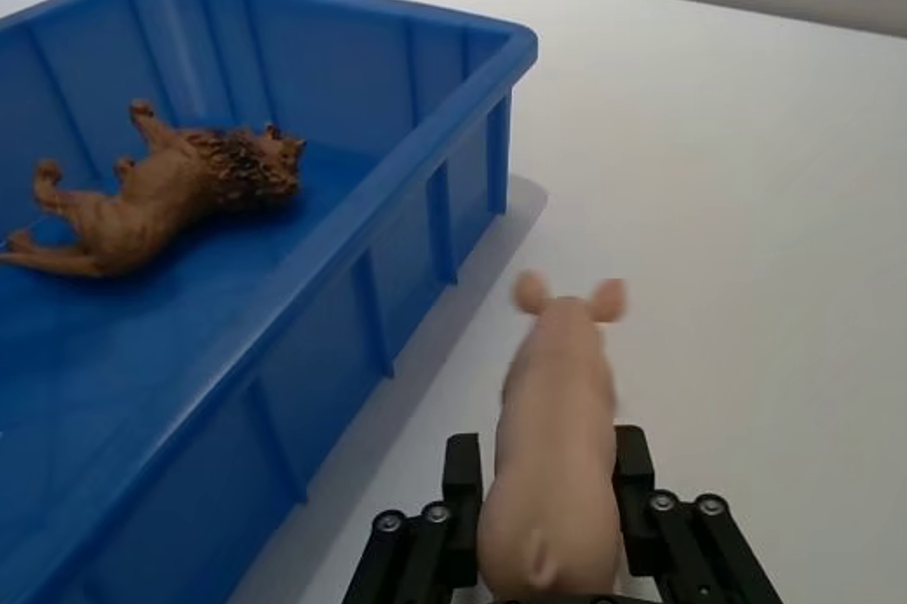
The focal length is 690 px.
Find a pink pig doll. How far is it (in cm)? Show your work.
Location: (557, 436)
Endpoints: (497, 435), (616, 435)
Apparent size = 616 - 497 = 119 px
True size ≈ 2.8 cm
Depth = focal length × true size / apparent size = 690 × 2.8 / 119 = 16.2 cm
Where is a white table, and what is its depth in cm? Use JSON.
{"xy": [808, 208], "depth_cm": 31.2}
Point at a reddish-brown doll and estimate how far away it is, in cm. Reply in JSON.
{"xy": [155, 194], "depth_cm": 25.2}
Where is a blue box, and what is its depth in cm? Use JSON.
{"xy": [416, 190], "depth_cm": 20.5}
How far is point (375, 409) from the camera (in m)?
0.22
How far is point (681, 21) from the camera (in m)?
0.45
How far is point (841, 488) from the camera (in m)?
0.20
